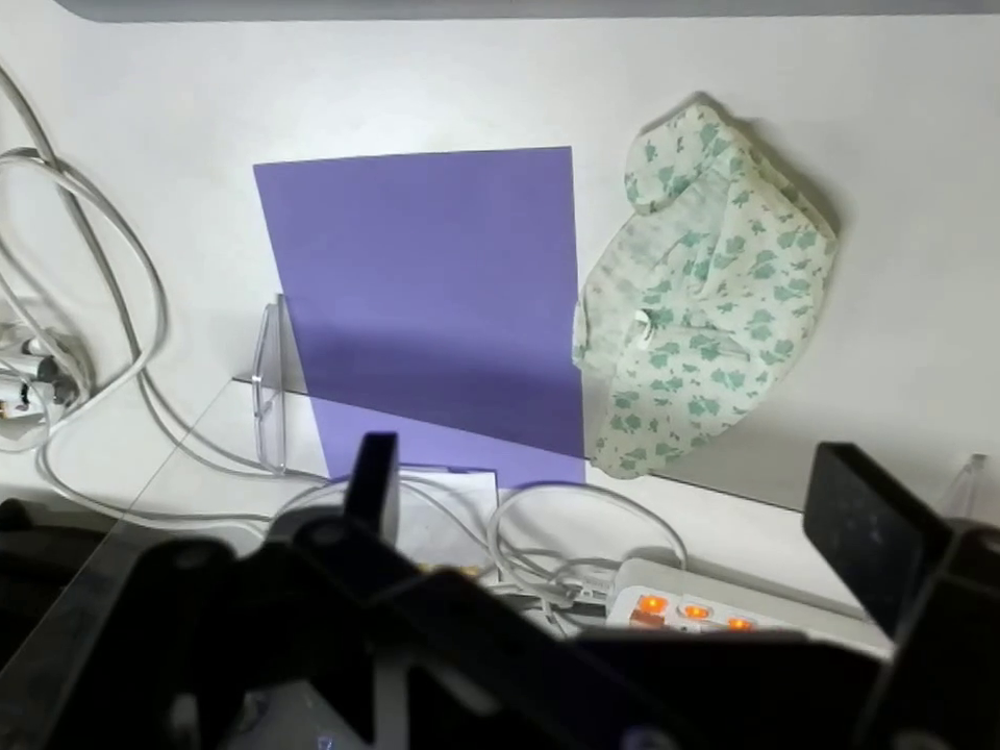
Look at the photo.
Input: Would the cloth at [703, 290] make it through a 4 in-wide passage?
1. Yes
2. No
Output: 2. No
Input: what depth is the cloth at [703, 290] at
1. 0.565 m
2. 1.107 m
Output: 1. 0.565 m
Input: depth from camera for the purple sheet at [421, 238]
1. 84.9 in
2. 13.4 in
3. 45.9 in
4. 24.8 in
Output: 4. 24.8 in
